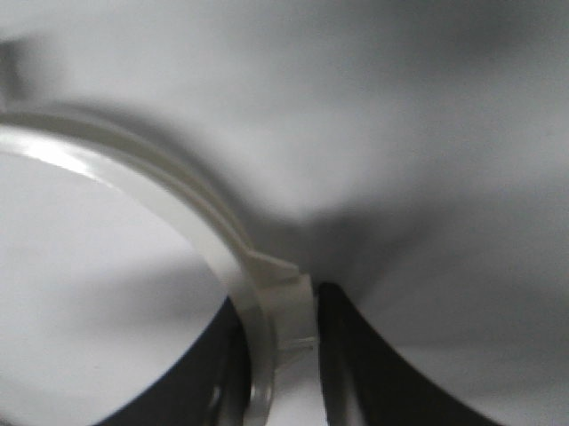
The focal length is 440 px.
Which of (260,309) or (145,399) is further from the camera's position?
(260,309)

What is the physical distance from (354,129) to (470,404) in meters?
0.086

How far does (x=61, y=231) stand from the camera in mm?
119

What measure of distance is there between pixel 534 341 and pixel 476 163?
0.053m

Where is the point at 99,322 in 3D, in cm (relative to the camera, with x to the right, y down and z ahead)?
(-5.3, 3.5, 12.7)

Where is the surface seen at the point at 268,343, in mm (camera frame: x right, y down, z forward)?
(-3, 32, 100)

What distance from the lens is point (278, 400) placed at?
0.429 ft

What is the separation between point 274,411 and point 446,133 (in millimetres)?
91

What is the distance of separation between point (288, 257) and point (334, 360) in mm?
34

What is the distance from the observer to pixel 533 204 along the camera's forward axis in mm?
108

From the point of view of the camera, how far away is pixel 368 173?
0.355 ft

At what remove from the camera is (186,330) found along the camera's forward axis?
0.126 meters

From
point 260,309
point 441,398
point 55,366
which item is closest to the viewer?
point 441,398

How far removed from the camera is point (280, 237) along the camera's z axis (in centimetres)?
11.5

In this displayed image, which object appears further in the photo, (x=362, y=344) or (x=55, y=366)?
(x=55, y=366)

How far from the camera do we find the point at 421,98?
0.102m

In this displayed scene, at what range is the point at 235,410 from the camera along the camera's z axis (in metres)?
0.079

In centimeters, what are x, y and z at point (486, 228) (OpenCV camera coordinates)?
(5.1, 0.6, 11.0)

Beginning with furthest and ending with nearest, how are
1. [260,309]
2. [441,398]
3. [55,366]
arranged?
[55,366]
[260,309]
[441,398]

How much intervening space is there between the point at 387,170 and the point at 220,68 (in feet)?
0.154

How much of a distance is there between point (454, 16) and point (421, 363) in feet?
0.295

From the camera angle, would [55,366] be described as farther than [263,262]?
Yes

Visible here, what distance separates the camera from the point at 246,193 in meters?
0.112
